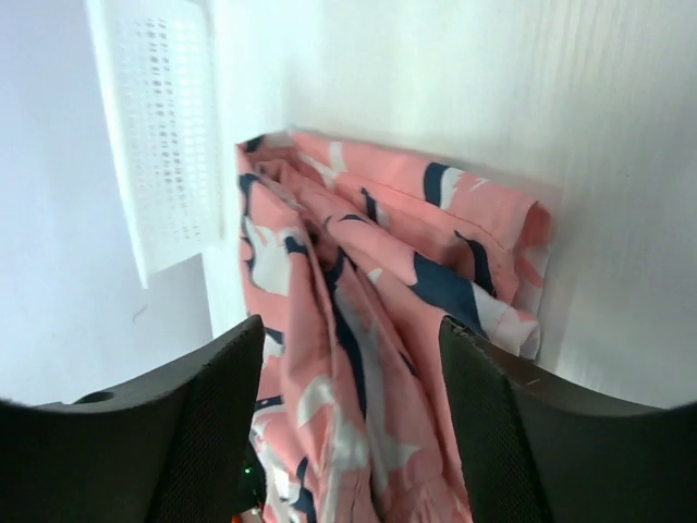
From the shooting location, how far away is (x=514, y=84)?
0.153m

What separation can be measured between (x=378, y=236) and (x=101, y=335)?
2.374 ft

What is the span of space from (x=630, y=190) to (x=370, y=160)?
0.121 m

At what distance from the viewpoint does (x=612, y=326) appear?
0.138 m

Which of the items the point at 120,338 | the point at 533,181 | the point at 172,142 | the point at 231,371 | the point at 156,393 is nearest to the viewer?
the point at 156,393

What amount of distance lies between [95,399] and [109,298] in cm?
75.1

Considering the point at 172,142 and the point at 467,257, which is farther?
the point at 172,142

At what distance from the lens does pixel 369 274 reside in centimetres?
20.3

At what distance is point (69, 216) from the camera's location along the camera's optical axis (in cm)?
63.9

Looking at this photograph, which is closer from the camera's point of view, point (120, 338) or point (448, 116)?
point (448, 116)

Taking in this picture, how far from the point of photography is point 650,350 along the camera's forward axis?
5.09 inches

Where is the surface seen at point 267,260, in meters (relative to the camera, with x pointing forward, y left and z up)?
(0.245, 0.058, -0.003)

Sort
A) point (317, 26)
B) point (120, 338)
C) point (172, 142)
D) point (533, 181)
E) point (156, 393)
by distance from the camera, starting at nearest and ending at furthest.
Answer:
point (156, 393), point (533, 181), point (317, 26), point (172, 142), point (120, 338)

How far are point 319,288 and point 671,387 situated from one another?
0.455ft

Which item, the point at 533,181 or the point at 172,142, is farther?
the point at 172,142

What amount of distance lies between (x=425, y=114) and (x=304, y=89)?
0.438 ft

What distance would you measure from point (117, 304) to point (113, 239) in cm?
12.0

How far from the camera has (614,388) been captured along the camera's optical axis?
5.56 inches

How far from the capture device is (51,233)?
24.97 inches

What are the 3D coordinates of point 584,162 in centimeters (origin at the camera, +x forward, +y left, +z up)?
(13.6, -7.0, 3.0)

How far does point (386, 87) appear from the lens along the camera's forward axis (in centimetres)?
21.7

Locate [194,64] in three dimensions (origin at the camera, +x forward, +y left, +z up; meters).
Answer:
(0.428, 0.179, 0.196)

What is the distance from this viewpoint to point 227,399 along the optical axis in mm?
106
